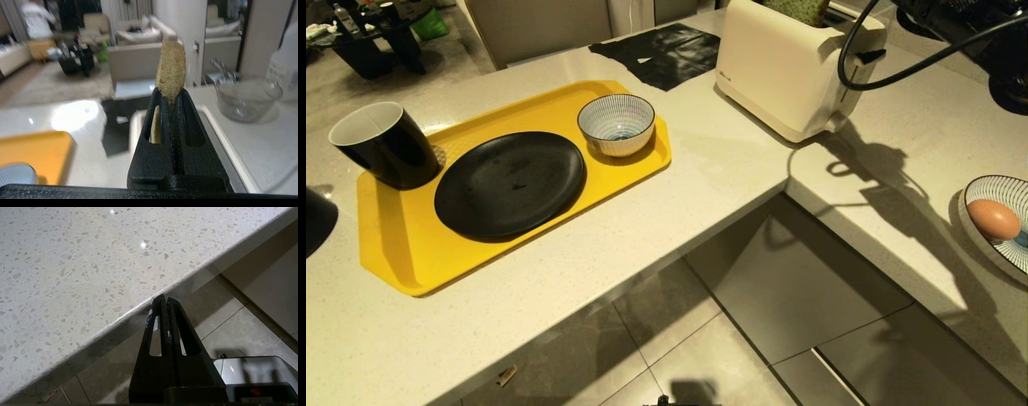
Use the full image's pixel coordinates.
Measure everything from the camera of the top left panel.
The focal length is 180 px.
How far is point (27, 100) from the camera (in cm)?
236.9
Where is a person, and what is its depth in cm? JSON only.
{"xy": [37, 19], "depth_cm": 320.3}
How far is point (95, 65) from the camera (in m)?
3.367
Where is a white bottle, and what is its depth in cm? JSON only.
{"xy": [296, 55], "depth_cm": 50.2}
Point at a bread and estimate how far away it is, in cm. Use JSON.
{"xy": [171, 66], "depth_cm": 12.0}
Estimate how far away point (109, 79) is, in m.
2.765
